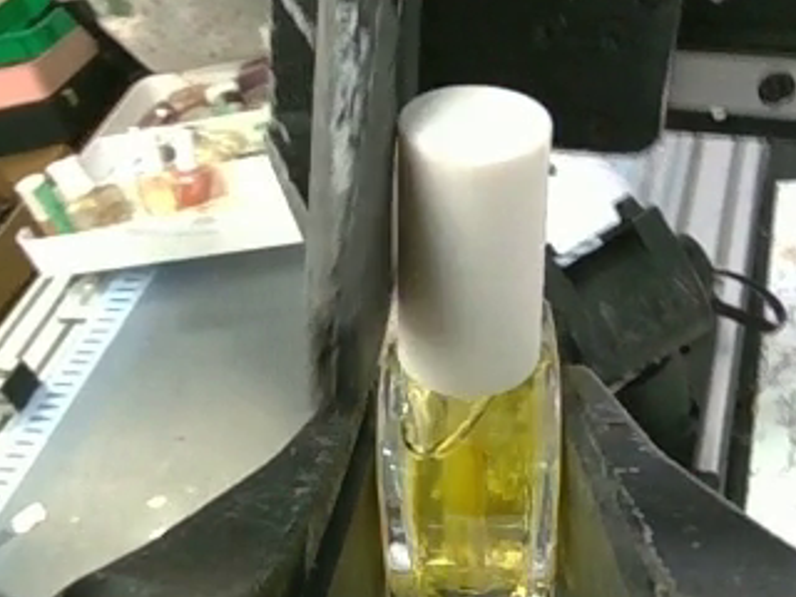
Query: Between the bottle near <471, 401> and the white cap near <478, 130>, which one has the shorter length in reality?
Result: white cap
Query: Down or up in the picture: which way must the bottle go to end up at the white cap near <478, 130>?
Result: up
